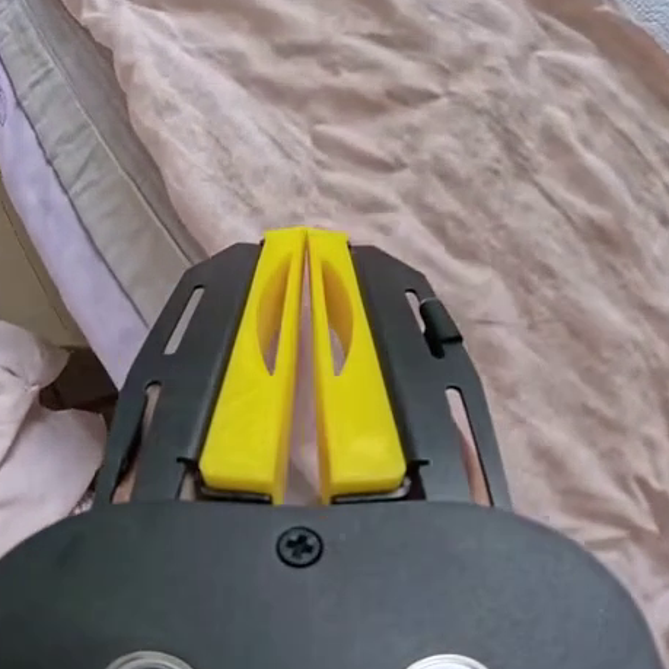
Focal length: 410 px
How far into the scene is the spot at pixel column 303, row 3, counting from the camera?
18.9 cm
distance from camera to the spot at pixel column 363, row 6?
18.6 cm
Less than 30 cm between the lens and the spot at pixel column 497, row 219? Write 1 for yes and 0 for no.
1
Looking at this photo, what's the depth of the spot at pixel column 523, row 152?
18.3 cm
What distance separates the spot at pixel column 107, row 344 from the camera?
22.7 cm
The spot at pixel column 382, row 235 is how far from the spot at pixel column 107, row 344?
17.4 cm
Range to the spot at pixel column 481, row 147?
18.5 cm
